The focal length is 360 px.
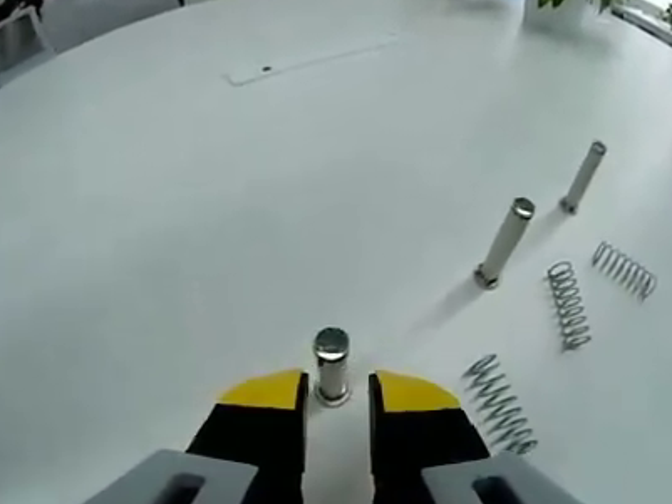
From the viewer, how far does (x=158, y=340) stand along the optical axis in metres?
0.171

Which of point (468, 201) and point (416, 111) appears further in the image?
point (416, 111)

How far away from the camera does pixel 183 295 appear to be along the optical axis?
0.189 m

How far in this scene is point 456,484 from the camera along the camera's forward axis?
0.058 meters

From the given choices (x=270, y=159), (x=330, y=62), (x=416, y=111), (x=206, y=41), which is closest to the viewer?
(x=270, y=159)

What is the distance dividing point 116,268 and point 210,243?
6.8 cm

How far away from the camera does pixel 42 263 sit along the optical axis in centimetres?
20.0

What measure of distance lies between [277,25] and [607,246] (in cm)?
56.1

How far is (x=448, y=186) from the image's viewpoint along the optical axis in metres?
0.241

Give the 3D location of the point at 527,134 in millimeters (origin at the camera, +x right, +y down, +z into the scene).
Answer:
(180, -106, 285)

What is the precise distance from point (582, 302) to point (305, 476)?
18.0 centimetres

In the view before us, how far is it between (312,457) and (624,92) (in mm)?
622

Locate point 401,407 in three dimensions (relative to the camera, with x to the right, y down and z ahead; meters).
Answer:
(0.017, 0.043, 0.089)

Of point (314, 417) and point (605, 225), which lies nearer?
point (314, 417)

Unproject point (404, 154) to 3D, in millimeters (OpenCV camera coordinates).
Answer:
(53, -75, 264)

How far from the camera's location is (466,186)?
0.789 ft

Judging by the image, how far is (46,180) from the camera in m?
0.262

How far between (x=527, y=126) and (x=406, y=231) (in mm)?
197

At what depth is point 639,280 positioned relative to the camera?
0.181 metres

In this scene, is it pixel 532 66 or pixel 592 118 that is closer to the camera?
pixel 592 118

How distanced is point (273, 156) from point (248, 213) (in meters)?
0.062

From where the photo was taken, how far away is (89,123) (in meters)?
0.324

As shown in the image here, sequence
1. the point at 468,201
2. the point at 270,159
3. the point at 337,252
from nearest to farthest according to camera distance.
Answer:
the point at 337,252 < the point at 468,201 < the point at 270,159
